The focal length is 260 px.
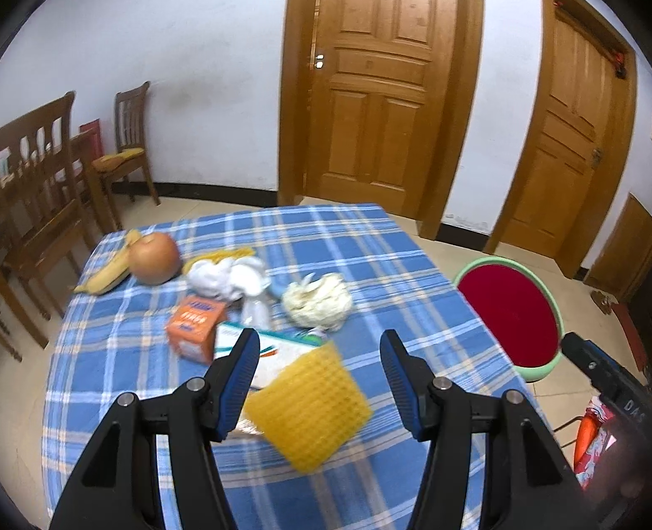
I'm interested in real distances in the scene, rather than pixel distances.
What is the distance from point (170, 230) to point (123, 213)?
169.3 centimetres

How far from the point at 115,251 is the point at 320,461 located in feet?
1.393

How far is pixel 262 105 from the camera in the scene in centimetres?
116.0

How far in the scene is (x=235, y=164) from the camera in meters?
1.422

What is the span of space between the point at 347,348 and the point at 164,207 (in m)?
1.807

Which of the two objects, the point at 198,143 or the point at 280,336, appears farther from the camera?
the point at 198,143

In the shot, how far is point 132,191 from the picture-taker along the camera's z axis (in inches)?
63.40

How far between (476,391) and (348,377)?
15.0 cm

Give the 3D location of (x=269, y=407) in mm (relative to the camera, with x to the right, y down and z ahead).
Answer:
(-39, 99, 157)

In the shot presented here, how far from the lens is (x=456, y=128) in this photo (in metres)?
1.030

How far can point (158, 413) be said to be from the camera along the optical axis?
6.0 cm

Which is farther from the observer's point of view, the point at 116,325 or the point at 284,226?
the point at 284,226

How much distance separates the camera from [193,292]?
283 mm

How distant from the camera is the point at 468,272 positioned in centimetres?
40.5

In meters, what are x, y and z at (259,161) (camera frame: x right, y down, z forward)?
(-0.385, -0.605, 1.386)

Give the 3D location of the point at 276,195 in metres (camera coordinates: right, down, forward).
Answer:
(-0.301, -0.424, 1.503)

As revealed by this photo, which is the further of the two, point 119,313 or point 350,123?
point 350,123

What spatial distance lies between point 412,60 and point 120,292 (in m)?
1.568

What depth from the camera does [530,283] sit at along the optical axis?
0.380m

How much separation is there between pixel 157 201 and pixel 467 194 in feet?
6.683

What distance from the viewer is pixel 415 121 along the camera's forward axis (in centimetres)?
124.4

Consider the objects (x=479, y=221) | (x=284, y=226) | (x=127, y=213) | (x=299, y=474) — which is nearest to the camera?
(x=299, y=474)

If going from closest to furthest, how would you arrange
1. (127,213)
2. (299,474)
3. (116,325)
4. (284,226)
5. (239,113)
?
(299,474)
(116,325)
(284,226)
(239,113)
(127,213)
